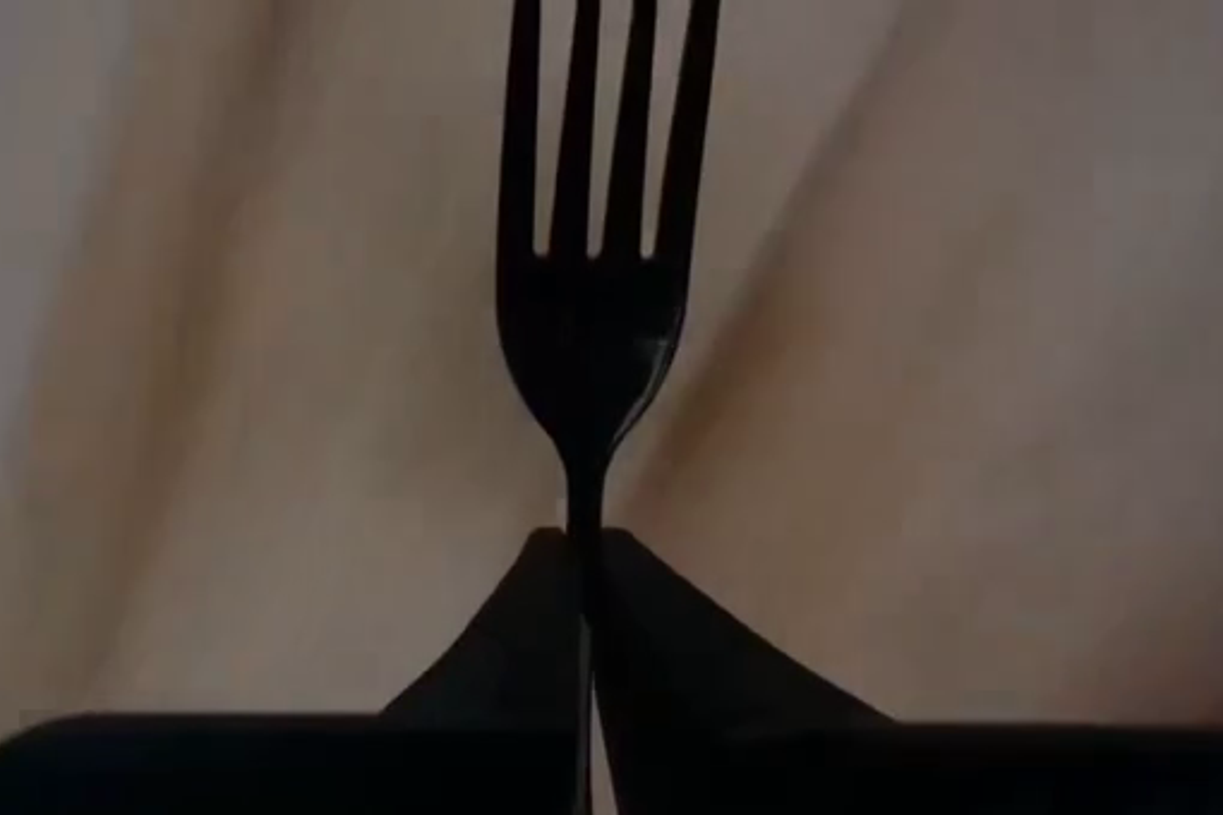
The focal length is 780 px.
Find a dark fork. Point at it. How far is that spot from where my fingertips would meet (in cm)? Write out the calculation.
Where the fingertips would meet: pixel (595, 575), depth ≈ 11.0 cm
Dark fork: pixel (591, 310), depth ≈ 10.4 cm
Ahead = object depth - fingertip depth = 10.4 - 11.0 = -0.6 cm
Right of the fingertips ≈ -0.1 cm
Down from the fingertips ≈ -3.6 cm
Straight-line distance = √(ahead² + right² + down²) = √((-0.6)² + (-0.1)² + (-3.6)²) = 3.7 cm
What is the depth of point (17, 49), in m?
0.102
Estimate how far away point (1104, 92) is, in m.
0.116
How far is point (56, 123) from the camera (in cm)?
10.5
